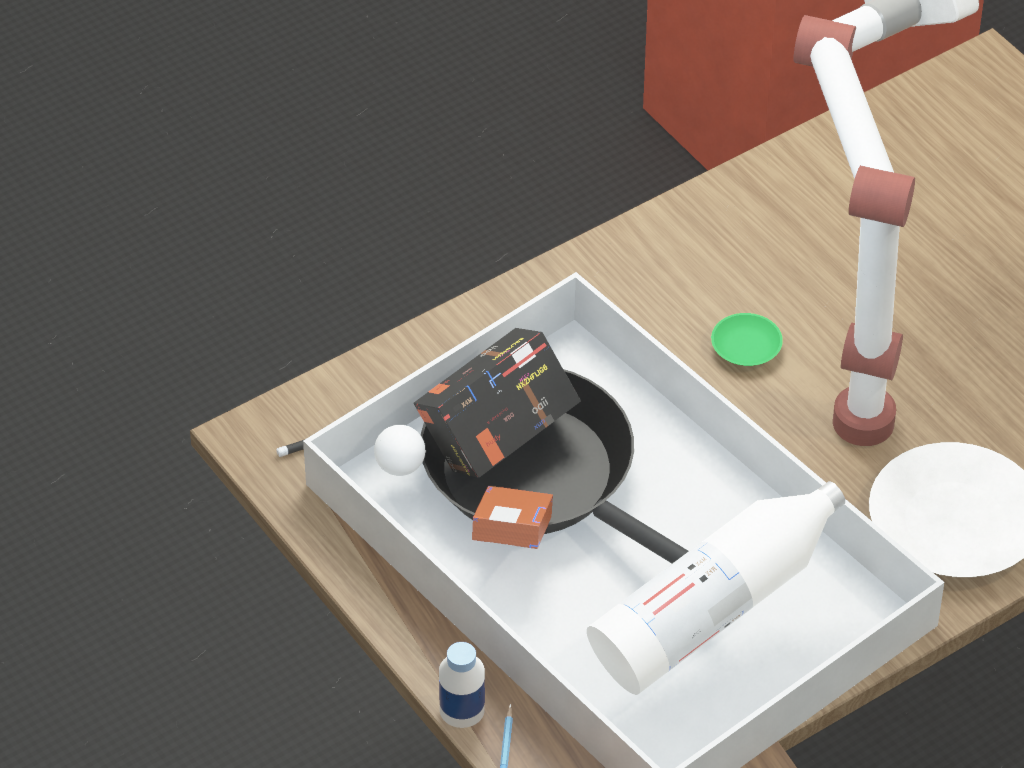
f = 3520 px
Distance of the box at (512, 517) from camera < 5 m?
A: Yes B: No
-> A: Yes
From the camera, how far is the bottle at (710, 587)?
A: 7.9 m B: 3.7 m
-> B: 3.7 m
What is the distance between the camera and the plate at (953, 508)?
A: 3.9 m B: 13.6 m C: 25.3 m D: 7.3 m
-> A: 3.9 m
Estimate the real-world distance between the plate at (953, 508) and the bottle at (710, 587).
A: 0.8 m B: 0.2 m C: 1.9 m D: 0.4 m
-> D: 0.4 m
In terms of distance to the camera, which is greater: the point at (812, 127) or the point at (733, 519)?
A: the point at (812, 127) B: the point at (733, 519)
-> A: the point at (812, 127)
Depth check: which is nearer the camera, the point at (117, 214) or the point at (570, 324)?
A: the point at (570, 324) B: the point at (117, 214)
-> A: the point at (570, 324)
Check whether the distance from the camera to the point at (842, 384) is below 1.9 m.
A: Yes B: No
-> B: No
